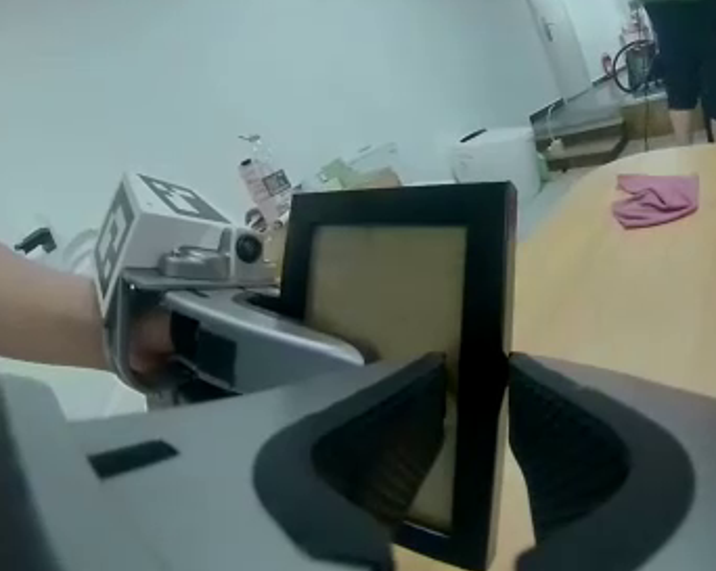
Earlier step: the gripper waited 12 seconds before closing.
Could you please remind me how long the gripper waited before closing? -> The gripper waited 12 seconds before closing.
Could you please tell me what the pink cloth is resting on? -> The pink cloth is resting on the light wooden-coloured table.
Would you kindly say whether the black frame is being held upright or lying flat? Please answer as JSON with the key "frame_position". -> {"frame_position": "upright"}
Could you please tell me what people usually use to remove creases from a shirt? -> A clothes iron or steamer.
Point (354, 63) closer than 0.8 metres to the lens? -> No.
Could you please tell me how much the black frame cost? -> Sorry, the photo can't show its price.
